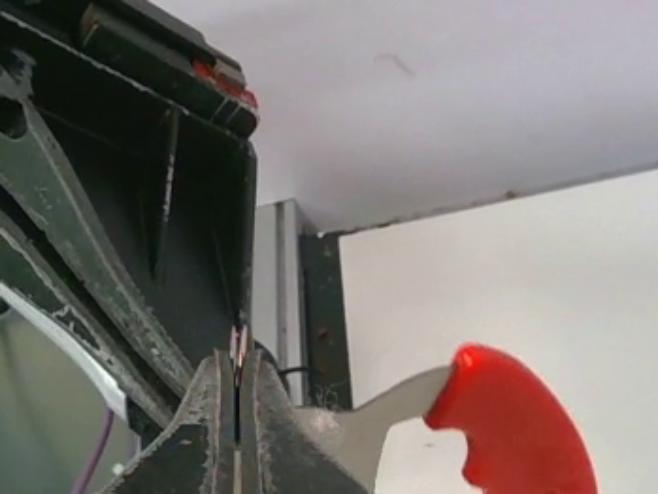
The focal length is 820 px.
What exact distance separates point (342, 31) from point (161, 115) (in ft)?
1.644

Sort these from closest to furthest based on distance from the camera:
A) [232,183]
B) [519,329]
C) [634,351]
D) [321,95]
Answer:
1. [232,183]
2. [634,351]
3. [519,329]
4. [321,95]

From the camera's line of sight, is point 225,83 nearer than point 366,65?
Yes

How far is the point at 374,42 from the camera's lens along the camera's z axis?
26.67 inches

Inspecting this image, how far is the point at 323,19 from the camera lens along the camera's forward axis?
2.171ft

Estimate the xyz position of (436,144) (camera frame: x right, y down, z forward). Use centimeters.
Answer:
(9.4, -9.1, 74.5)

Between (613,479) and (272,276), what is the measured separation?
0.323 metres

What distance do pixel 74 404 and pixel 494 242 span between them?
370 millimetres

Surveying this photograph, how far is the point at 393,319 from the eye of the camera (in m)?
0.647

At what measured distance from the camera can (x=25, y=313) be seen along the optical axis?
0.177 meters

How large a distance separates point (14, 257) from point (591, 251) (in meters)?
0.554

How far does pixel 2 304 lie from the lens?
2.503 ft

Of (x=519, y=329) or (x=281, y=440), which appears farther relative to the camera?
(x=519, y=329)

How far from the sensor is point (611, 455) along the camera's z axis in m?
0.521

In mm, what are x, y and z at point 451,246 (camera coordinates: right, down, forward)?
(100, 0, 692)

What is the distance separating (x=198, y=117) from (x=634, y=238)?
1.726ft

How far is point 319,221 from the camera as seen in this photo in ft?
2.614

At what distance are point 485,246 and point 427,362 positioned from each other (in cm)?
12.6

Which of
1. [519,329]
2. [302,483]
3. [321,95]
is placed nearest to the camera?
[302,483]

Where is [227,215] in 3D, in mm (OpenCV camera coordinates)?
(-25, -7, 197)

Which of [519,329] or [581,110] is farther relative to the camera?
[581,110]

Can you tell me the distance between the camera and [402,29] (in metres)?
0.671

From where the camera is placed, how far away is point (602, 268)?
0.635 metres
